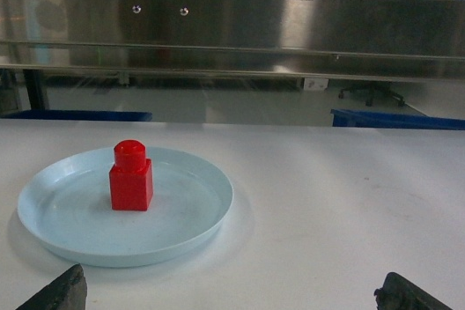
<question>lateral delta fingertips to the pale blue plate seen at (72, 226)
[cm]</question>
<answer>Around 12.2 cm left.</answer>
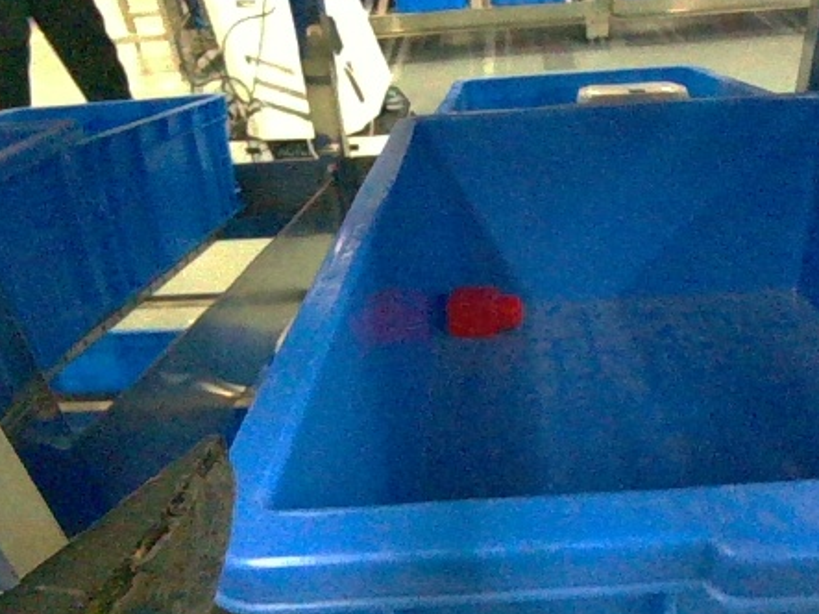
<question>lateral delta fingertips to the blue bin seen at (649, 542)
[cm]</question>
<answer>Around 2.9 cm right.</answer>
